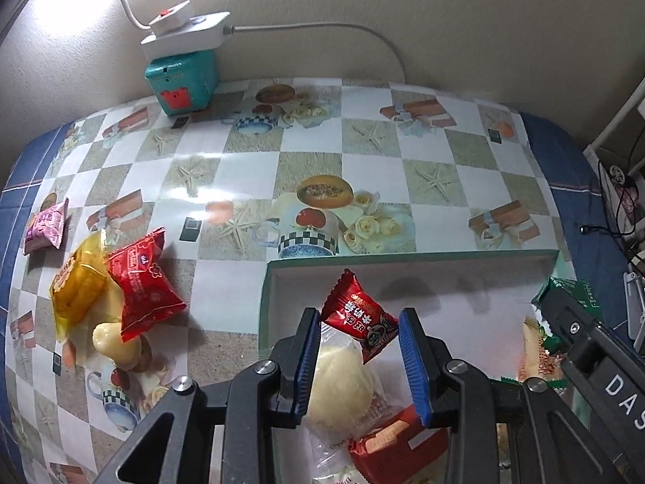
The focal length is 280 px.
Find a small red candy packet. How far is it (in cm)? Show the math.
Pixel: (349, 310)
Opposite edges: (331, 291), (385, 346)
Size in the image = √((385 - 331)² + (346 - 291)²) = 77 px
True size ≈ 3.5 cm
Distance from the camera = focal length × true size / size in the image = 280 × 3.5 / 77 = 12.7 cm
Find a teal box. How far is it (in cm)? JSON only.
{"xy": [182, 82], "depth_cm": 23.4}
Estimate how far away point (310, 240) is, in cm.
23.5
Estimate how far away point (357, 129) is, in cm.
29.8
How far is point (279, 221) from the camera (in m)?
0.238
